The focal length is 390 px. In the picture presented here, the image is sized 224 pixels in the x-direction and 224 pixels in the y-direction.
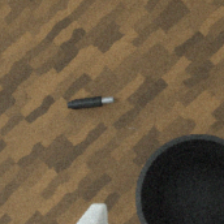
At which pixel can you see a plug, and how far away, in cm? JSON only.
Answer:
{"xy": [89, 102], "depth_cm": 33.7}

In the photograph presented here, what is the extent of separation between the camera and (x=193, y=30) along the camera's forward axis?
1.117 ft

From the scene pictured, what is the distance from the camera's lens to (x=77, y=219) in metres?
0.32

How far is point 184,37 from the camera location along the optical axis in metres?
0.34

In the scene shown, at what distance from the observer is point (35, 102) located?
0.36 metres

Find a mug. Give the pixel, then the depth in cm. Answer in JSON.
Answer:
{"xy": [201, 194], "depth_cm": 30.0}

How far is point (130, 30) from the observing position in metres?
0.35

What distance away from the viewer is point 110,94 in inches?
13.55

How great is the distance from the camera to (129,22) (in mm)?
356
